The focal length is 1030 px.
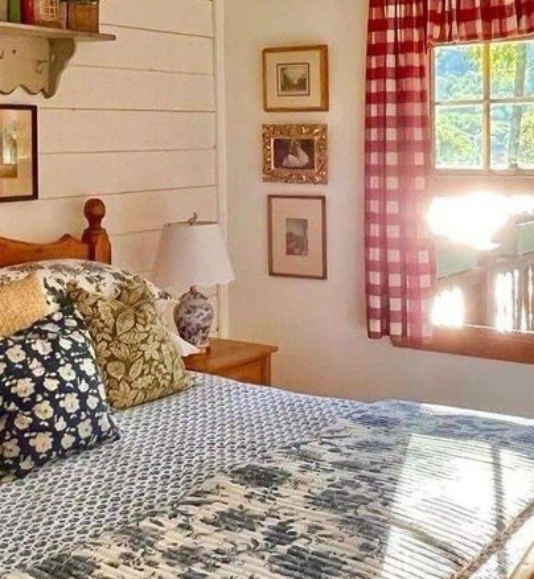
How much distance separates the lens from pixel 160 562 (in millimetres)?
1792

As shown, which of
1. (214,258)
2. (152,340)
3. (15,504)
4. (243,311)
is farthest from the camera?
(243,311)

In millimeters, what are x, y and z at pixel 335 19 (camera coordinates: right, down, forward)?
(267, -1073, 4183)

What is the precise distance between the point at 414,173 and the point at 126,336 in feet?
5.10

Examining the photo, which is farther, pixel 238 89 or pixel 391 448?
pixel 238 89

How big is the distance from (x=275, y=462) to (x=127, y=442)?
43 cm

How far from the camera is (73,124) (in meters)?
3.75

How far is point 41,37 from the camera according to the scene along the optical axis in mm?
3539

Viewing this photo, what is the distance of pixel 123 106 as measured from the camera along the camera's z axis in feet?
13.0

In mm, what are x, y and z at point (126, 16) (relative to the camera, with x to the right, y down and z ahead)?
(-539, -1042, 3950)

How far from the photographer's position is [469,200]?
4.11m

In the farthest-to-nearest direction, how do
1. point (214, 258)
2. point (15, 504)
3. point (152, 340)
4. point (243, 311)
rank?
1. point (243, 311)
2. point (214, 258)
3. point (152, 340)
4. point (15, 504)

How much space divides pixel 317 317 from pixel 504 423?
182 cm

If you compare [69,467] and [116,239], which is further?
[116,239]

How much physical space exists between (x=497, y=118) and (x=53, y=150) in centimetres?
165

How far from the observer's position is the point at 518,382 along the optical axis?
3.98m

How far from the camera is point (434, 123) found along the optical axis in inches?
161

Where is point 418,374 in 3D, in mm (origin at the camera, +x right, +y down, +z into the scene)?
(604, 344, 4186)

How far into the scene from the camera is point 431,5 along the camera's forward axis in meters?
3.87

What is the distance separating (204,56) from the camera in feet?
14.4

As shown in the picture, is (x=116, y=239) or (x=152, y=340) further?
(x=116, y=239)

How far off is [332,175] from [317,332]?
2.18 feet

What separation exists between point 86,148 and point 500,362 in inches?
69.4
